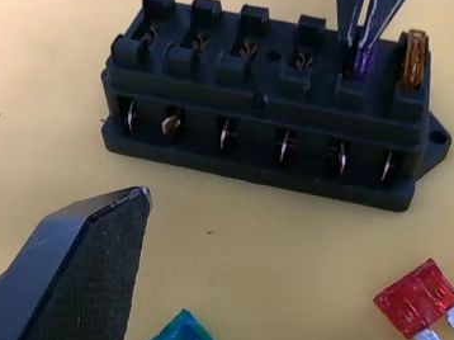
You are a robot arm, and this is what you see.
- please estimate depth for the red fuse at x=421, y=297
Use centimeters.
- 12.6 cm
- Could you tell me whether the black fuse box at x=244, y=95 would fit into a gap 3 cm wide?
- No
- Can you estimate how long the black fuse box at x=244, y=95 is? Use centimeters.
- 10.4 cm
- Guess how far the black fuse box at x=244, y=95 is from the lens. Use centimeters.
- 13.9 cm
